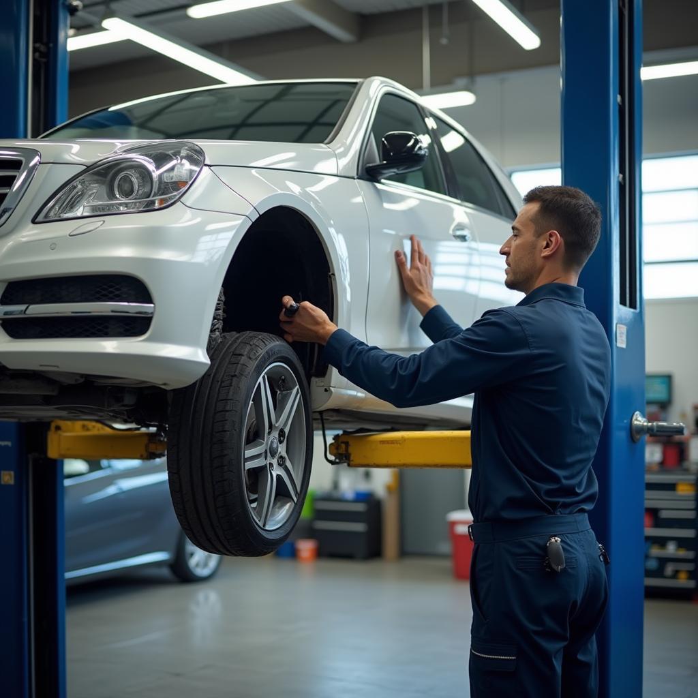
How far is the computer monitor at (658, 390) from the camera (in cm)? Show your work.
Edge pixels: (661, 374), (661, 407)
True size ~ 31.9 cm
Size in pixels = 407 - 374 = 33 px
Focal length ~ 950 px
Distance = focal length * true size / size in pixels = 950 * 31.9 / 33 = 918.3 cm
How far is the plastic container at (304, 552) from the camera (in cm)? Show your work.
Edge pixels: (306, 538), (306, 562)
True size ~ 24.6 cm
Size in pixels = 562 - 538 = 24 px
Distance = focal length * true size / size in pixels = 950 * 24.6 / 24 = 973.8 cm
